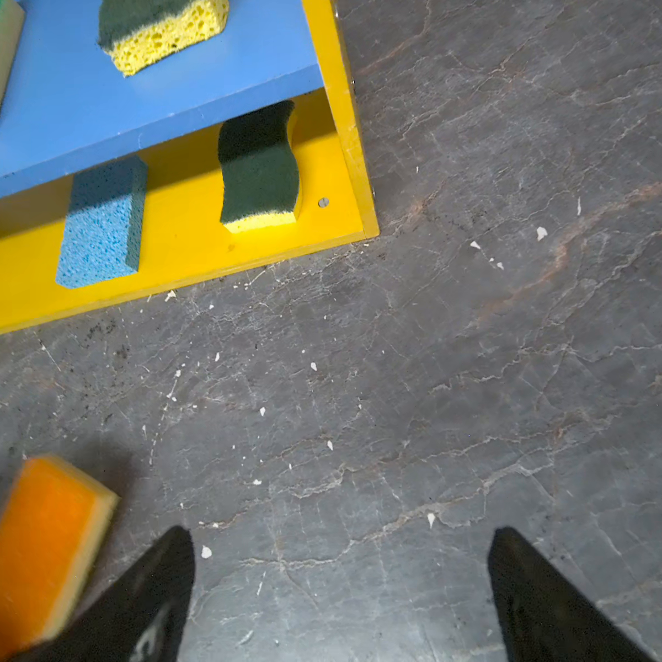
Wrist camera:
- If the wavy sponge at (146,28) and the blue sponge at (102,228) were towed in a line straight toward the camera, would the blue sponge at (102,228) be in front?
= no
- If the gripper slid straight sideways into the wavy sponge at (146,28), which side of the wavy sponge at (146,28), as the camera sees it, would take the hit, right or left?
= right
- If the robot grabbed at the view's centre and missed the blue sponge at (102,228), which way should the next attempt move, right or left?
= left
